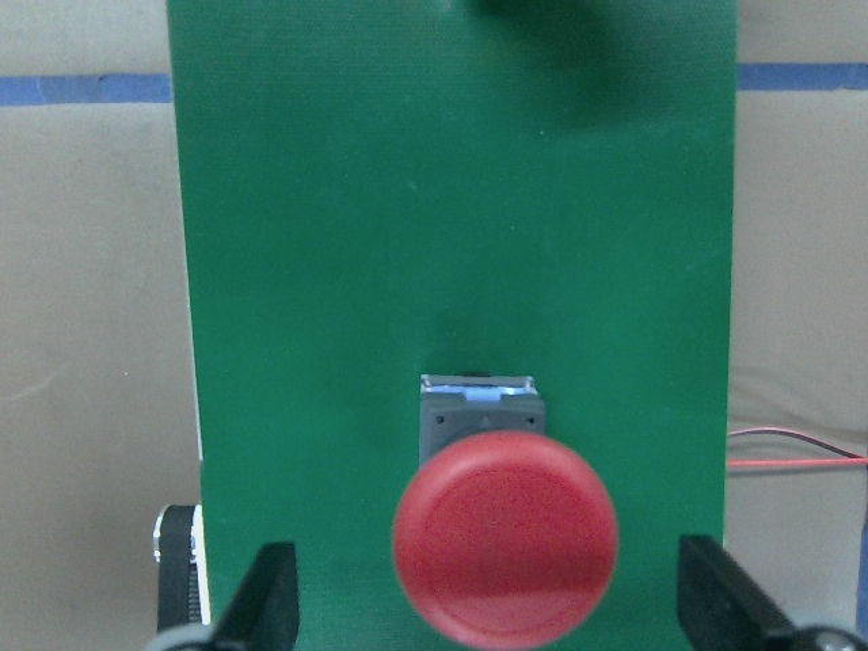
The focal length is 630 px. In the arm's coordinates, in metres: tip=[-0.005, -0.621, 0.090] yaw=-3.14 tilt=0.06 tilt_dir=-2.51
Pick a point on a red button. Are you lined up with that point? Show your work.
Red button: at (505, 541)
Going straight down, the gripper lands at: (483, 552)
Error right in the image ≈ 0.002 m
Error up in the image ≈ 0.012 m
Image right, in the arm's axes = (cos(yaw), sin(yaw)) = (cos(-3.14), sin(-3.14)) = (-1.000, -0.002)
Image up, in the arm's axes = (-sin(yaw), cos(yaw)) = (0.002, -1.000)
Move = error right · image right + error up · image up = 0.002 · (-1.000, -0.002) + 0.012 · (0.002, -1.000) = (-0.002, -0.012) m
New position = tip + move = (-0.005, -0.621) + (-0.002, -0.012) = (-0.007, -0.633) m
Length of the move = √((-0.002)² + (-0.012)²) = 0.012 m
Lined up (within 0.02 m)? 0.012 < 0.02, so yes
